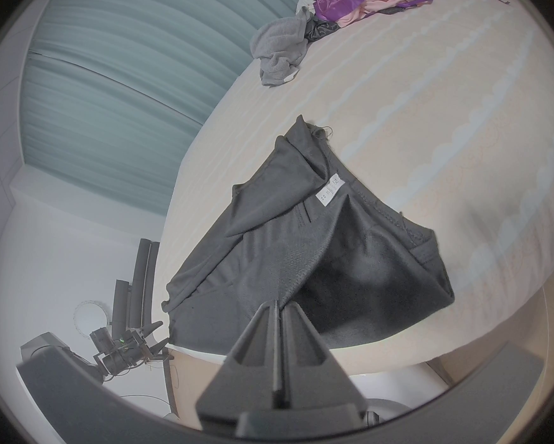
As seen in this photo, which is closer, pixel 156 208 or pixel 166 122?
pixel 166 122

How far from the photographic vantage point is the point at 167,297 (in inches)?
20.00

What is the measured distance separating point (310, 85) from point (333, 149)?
0.592 feet

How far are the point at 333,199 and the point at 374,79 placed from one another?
0.176 m

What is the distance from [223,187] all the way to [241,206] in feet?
0.462

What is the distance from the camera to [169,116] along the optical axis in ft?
3.989

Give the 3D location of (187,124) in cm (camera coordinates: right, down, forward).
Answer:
(-88.2, -94.7, 134.4)

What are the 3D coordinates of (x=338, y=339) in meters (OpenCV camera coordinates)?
(0.045, 0.087, 0.103)

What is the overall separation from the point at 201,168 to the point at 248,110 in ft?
0.987

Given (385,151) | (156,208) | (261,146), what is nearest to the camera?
(385,151)

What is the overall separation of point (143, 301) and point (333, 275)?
231.4 centimetres

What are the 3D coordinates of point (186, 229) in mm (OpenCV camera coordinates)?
(-301, 25, 506)

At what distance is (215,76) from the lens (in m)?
1.053

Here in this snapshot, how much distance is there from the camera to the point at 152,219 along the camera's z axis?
204.7 centimetres

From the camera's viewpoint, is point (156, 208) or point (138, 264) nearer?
point (138, 264)

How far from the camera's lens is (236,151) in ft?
1.227

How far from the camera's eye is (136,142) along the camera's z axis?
129.6cm

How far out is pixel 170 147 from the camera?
147.7cm

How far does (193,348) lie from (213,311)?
0.133 metres

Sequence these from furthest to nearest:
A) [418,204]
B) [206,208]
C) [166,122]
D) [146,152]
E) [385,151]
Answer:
[146,152], [166,122], [206,208], [385,151], [418,204]

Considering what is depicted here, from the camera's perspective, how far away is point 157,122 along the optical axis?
4.008 ft

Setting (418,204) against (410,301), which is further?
(418,204)

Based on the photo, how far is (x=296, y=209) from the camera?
0.184 meters
